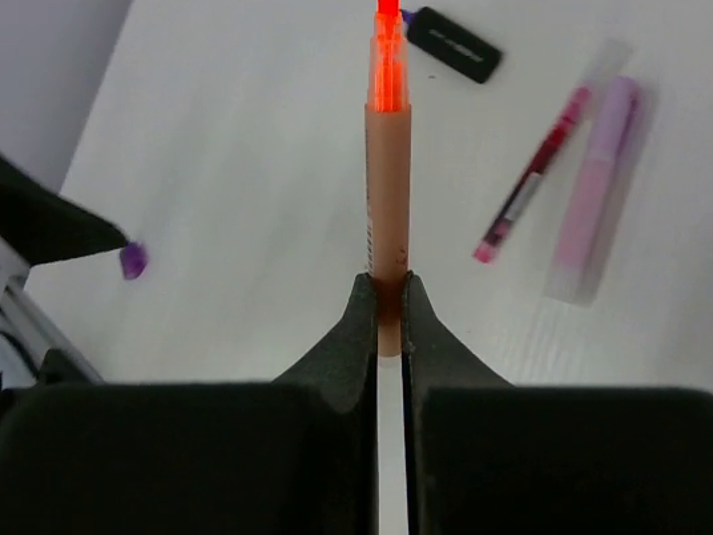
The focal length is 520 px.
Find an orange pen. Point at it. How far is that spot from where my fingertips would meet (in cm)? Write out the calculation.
Where the fingertips would meet: at (392, 289), depth: about 14.9 cm
Orange pen: at (389, 103), depth: about 11.9 cm
Ahead = object depth - fingertip depth = 11.9 - 14.9 = -3.0 cm
Right of the fingertips: about 0.0 cm
Down from the fingertips: about -4.7 cm
Straight-line distance = sqrt(ahead^2 + right^2 + down^2) = sqrt((-3.0)^2 + 0.0^2 + (-4.7)^2) = 5.6 cm
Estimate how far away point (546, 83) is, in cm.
30.5
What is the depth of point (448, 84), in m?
0.347
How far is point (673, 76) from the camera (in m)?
0.264
